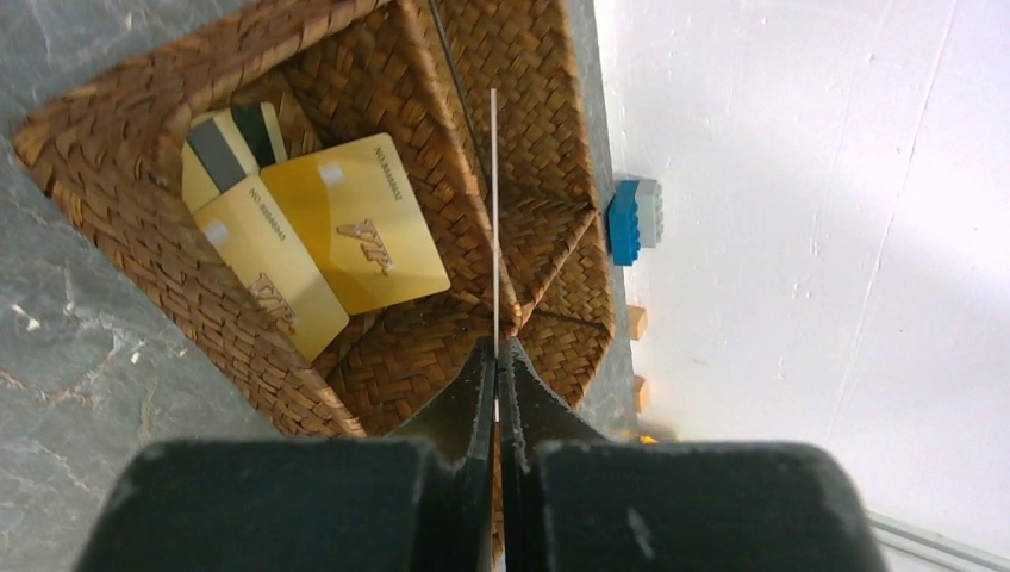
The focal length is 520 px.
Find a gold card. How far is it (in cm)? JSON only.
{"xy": [342, 191], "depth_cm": 20.9}
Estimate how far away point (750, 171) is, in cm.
46.7
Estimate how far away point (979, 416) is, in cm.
50.3
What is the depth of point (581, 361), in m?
0.354
